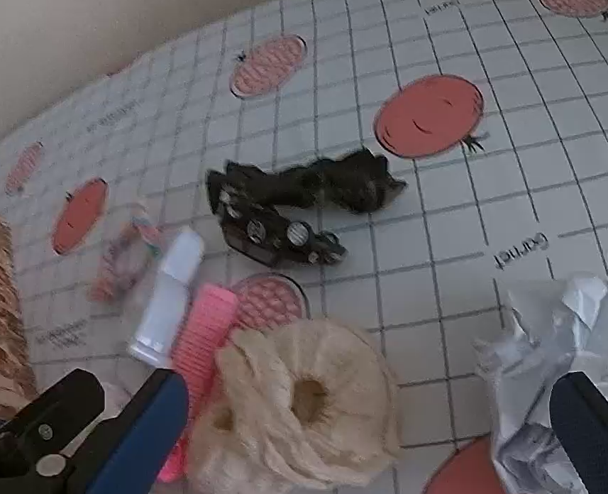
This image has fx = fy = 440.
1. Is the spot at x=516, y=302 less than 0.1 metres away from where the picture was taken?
no
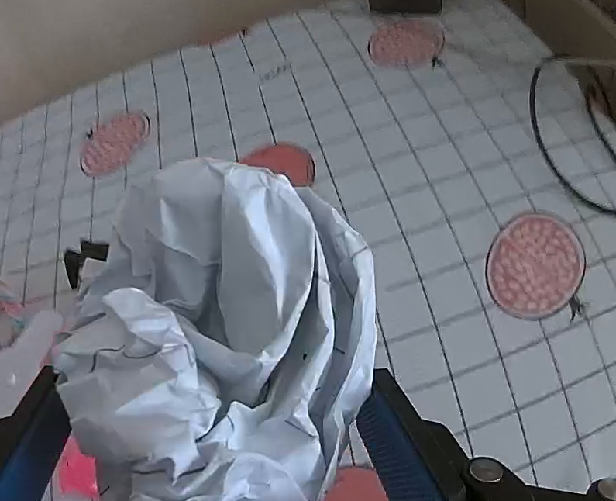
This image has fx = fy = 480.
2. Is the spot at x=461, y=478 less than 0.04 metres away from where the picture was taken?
no
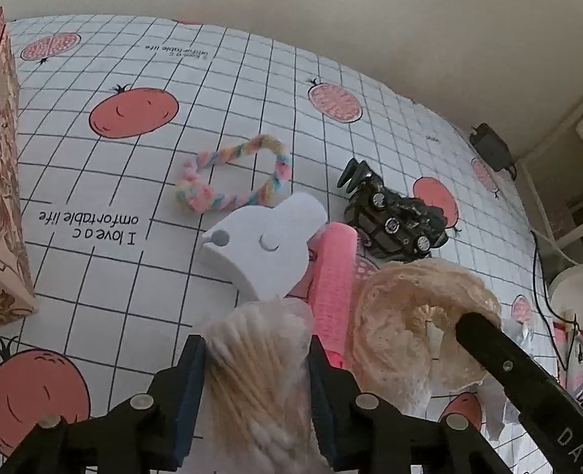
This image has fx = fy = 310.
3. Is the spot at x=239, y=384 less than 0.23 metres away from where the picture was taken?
yes
